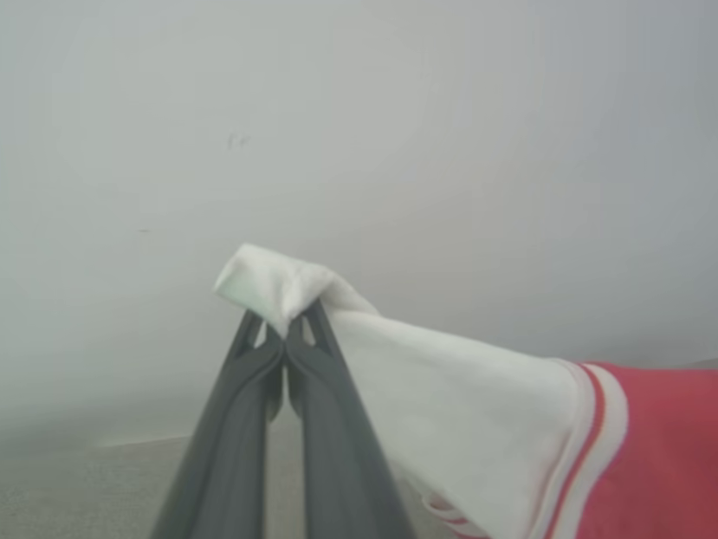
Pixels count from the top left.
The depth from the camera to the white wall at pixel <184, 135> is thirty-nine centimetres.
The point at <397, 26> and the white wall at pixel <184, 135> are twenty-three centimetres apart.
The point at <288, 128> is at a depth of forty-one centimetres.
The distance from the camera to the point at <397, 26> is thirty-nine centimetres.
